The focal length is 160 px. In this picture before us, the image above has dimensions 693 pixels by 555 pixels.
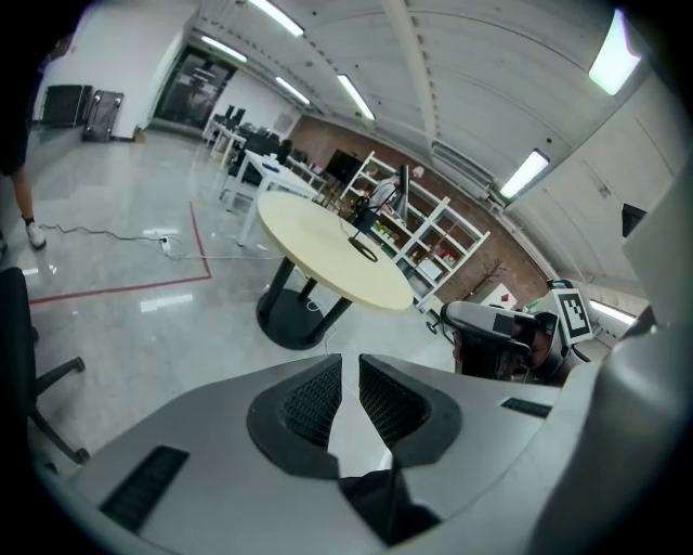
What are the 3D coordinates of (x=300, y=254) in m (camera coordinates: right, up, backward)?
(-0.142, 0.068, -0.478)

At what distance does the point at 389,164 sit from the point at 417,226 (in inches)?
76.79

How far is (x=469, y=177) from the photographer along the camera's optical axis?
7.476ft

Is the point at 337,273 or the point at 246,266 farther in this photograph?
the point at 246,266

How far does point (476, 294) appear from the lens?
2.718m

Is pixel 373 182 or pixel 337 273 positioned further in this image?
pixel 373 182

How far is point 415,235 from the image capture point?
115.22 inches

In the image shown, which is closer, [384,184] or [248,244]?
[248,244]

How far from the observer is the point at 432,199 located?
110.36 inches

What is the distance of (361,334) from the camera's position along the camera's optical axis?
152.9 centimetres

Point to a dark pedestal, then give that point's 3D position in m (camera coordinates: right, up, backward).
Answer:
[293, 315], at (-0.411, -0.303, -1.192)

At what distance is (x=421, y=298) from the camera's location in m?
3.146

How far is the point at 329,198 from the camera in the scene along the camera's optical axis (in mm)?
3958

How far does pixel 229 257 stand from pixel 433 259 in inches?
130.87

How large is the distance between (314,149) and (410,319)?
229.39 inches

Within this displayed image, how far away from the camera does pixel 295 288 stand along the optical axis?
1436 mm

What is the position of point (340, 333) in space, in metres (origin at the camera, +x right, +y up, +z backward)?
(-0.061, -0.496, -1.371)

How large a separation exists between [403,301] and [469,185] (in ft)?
11.097
